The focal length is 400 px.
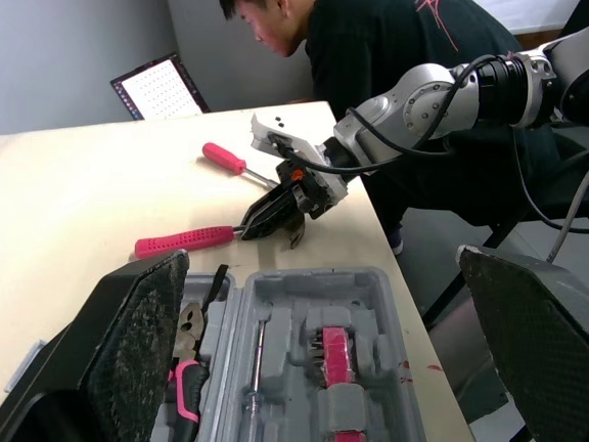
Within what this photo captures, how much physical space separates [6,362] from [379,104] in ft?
1.186

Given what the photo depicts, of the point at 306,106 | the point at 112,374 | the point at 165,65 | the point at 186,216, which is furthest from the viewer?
the point at 165,65

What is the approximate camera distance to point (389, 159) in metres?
0.353

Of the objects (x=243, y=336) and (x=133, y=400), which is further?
(x=243, y=336)

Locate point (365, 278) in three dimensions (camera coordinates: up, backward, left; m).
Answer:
(-0.046, -0.322, -0.056)

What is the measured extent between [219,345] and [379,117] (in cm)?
22.4

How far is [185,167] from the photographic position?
1.821 feet

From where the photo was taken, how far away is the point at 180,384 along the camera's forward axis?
0.842 feet

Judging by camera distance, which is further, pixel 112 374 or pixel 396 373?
pixel 396 373

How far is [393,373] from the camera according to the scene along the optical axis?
0.258 m

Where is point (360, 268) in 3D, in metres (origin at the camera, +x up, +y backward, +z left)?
(-0.038, -0.324, -0.053)

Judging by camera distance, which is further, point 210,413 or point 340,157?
point 340,157

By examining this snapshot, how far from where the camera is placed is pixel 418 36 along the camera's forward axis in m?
0.759

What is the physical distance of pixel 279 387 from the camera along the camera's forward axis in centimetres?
26.2

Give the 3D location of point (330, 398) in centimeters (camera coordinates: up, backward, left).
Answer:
(-10.8, -24.4, -2.2)

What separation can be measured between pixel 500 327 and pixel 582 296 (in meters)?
0.021

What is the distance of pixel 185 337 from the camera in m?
0.291

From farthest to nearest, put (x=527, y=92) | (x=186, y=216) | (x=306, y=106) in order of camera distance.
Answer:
(x=306, y=106) > (x=186, y=216) > (x=527, y=92)

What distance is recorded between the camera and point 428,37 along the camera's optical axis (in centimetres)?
75.4

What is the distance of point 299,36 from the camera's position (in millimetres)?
862

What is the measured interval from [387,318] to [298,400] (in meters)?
0.086

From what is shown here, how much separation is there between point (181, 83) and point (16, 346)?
99.4cm

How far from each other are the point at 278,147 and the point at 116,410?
29.5 centimetres
